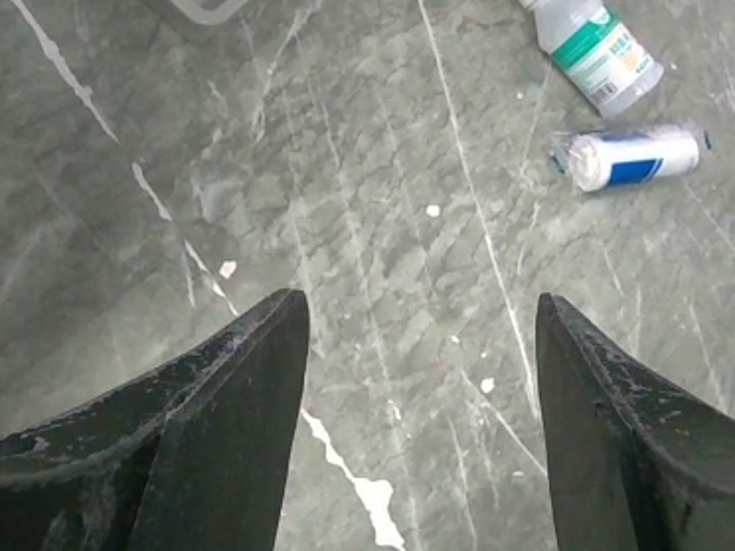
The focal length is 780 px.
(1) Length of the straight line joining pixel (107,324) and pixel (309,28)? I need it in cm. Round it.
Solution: 18
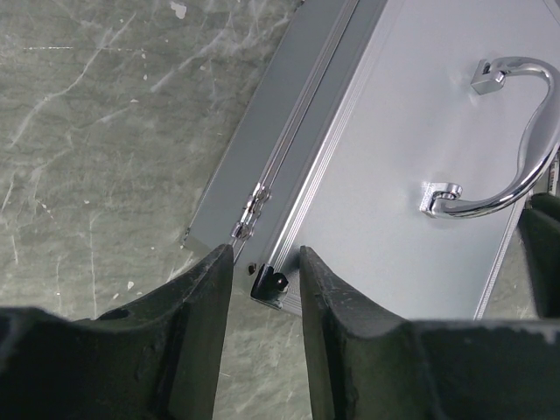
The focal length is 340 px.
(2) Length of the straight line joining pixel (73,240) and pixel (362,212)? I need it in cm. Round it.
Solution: 21
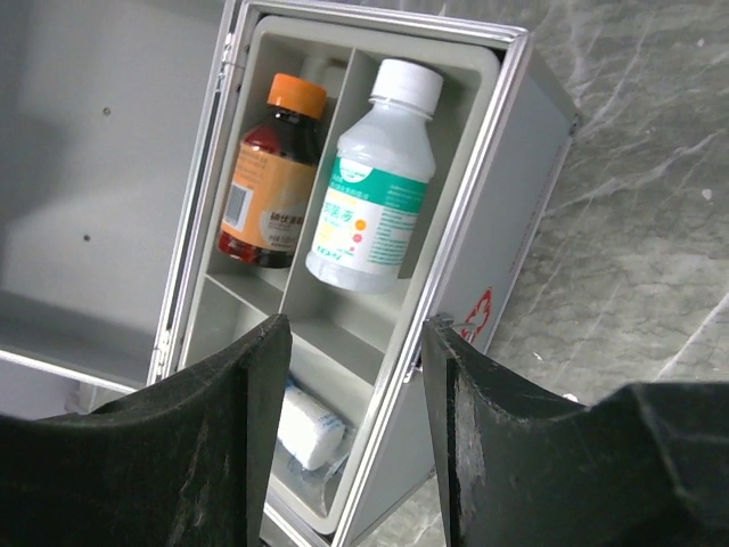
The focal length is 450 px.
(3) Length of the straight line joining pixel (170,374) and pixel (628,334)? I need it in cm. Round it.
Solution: 28
